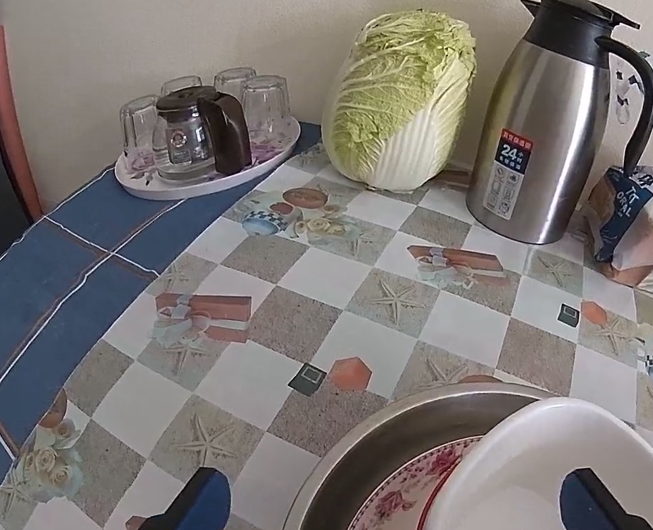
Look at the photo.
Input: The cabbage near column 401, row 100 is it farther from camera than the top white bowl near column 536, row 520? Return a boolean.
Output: True
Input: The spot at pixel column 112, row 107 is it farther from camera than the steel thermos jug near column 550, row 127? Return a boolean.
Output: True
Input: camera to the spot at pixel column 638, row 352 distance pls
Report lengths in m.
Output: I'd estimate 0.305 metres.
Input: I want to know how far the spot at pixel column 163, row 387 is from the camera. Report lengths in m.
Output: I'd say 0.296 metres.
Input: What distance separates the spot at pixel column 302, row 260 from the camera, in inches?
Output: I'd estimate 15.6 inches.
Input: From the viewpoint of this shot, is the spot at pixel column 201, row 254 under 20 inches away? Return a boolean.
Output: True
